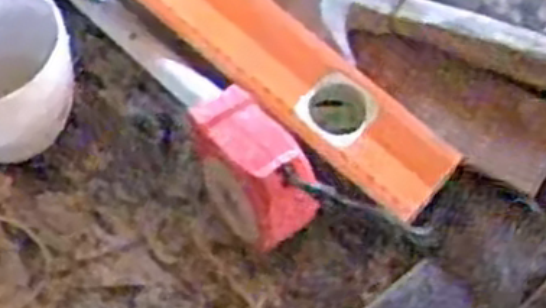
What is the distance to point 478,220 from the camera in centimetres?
64.1

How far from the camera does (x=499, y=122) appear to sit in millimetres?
663

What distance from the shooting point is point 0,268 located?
647 mm

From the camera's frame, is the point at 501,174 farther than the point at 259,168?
Yes

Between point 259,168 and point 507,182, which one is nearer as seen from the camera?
point 259,168

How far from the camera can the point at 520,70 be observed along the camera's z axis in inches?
26.23

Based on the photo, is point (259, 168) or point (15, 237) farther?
point (15, 237)

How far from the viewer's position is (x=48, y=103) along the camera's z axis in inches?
24.99

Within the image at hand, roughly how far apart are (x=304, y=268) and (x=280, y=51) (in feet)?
0.43

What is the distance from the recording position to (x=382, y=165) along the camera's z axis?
621mm

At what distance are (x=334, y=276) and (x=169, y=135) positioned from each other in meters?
0.14

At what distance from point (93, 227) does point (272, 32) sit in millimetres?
162

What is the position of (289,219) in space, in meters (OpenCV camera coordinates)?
(0.009, 0.035, 0.589)

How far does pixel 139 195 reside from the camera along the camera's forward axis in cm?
67.1

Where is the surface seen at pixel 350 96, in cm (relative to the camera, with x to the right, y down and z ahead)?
(4.6, -3.4, 63.9)

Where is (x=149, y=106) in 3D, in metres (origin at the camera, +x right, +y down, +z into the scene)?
(-0.079, -0.031, 0.695)

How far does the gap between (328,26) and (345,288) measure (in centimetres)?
17.6

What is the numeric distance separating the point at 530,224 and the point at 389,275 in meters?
0.09

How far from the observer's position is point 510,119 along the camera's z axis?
26.13 inches

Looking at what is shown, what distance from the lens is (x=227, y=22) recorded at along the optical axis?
664 millimetres
